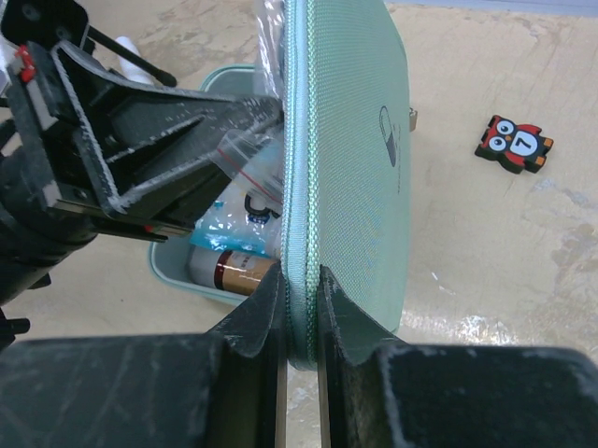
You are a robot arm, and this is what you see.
Q1. how much further back is pixel <357, 294> compared to pixel <304, 38>
[millimeters] A rough figure will do.
A1. 38 mm

Q2. I'm checking: pixel <541, 145> further than 300 mm from the camera?
A2. Yes

Q3. How far is pixel <548, 121> beyond pixel <364, 407> as seen from the camera (millimeters)? A rough figure will do.
A3. 389 mm

Q4. Work out how far pixel <431, 231> is from the camera's viewpoint. [millimeters] A rough figure will do.
A4. 404 mm

Q5. Please determine how far apart pixel <541, 145> and pixel <364, 407> are. [millimeters] A rough figure will do.
A5. 454 mm

Q6. In this picture, how far from the camera is pixel <228, 85> (millimeters)? A rough figure will do.
A6. 414 mm

